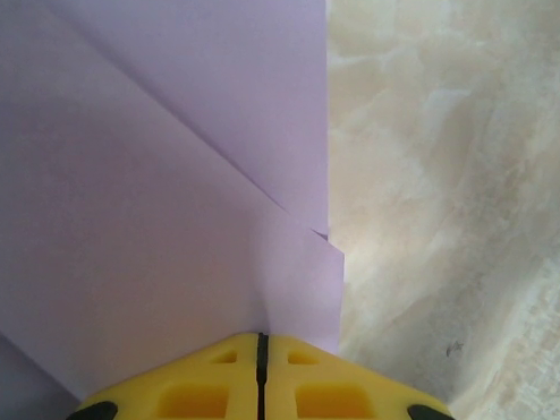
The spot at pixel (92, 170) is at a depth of 0.059 meters.
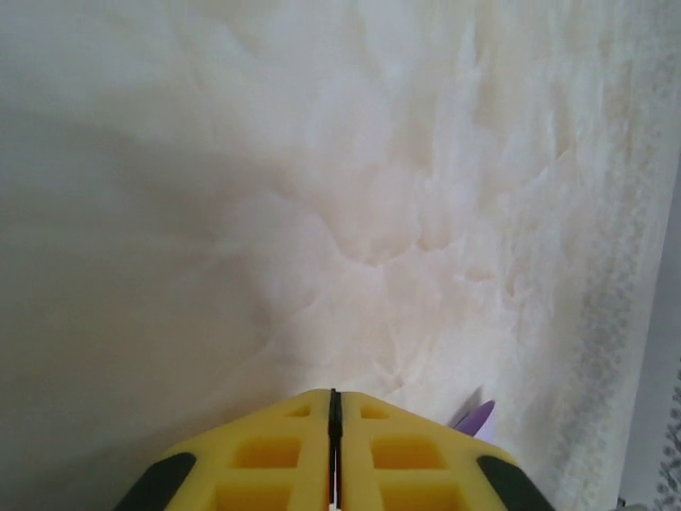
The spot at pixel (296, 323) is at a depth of 0.096 meters.
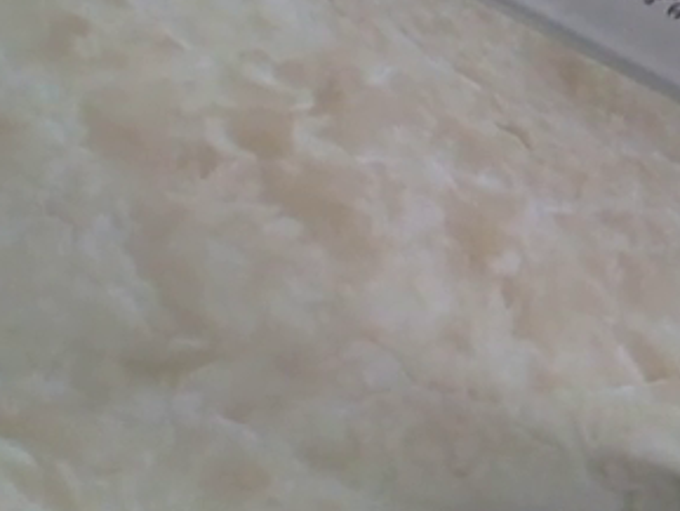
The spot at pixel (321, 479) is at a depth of 0.404 meters.
